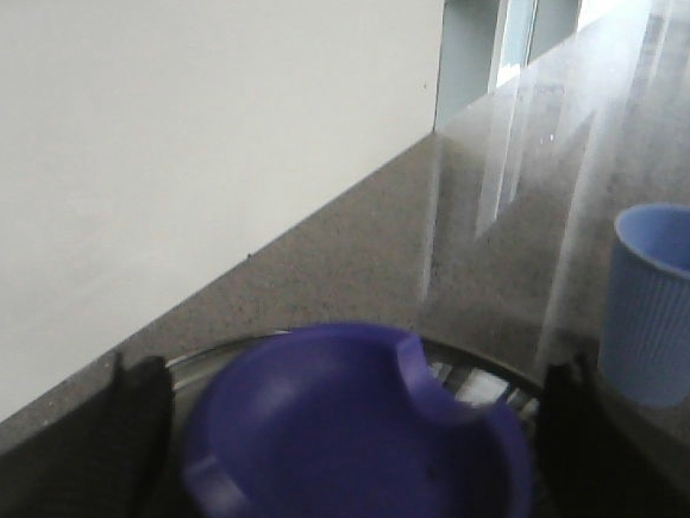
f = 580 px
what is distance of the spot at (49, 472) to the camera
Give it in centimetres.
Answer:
Around 7.4 centimetres
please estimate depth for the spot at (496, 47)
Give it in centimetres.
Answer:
Around 151.5 centimetres
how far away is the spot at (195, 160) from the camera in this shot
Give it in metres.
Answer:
Around 0.418 metres
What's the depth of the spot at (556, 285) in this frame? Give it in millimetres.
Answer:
Around 482 millimetres
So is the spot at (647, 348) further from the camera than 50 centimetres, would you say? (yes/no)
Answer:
No
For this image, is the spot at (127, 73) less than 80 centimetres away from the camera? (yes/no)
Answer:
Yes
